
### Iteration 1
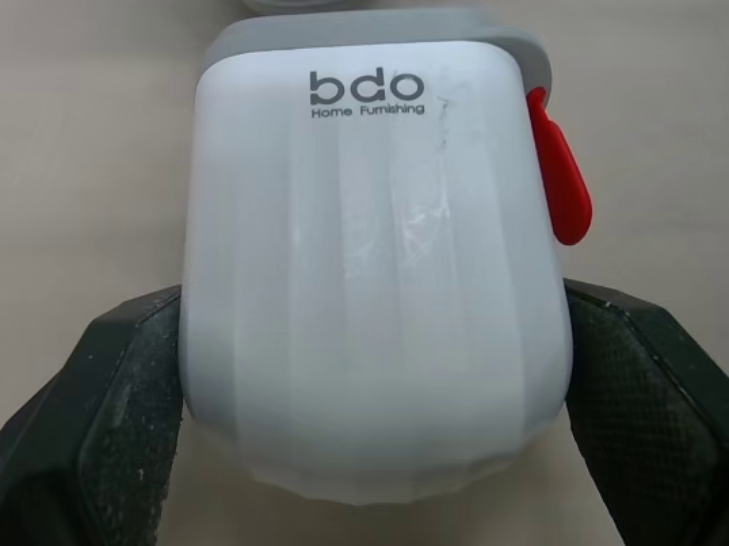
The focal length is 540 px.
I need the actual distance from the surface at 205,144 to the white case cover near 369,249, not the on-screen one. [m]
0.035 metres
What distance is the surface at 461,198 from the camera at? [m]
0.081 metres
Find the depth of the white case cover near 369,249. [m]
0.077 metres
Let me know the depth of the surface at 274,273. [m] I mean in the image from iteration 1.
0.076 metres
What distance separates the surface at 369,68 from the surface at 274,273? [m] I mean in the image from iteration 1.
0.041 metres

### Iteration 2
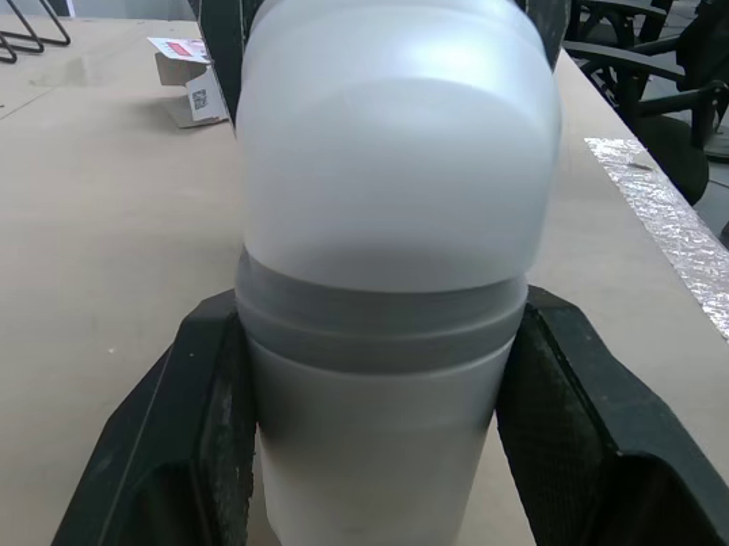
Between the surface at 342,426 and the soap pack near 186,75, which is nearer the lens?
the surface at 342,426
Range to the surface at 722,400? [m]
0.158 metres
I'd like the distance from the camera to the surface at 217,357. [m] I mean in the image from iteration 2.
0.069 metres
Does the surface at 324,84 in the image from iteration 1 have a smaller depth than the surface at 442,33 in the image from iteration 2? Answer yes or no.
no
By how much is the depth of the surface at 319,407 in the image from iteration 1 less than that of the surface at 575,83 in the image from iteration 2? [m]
0.341 metres
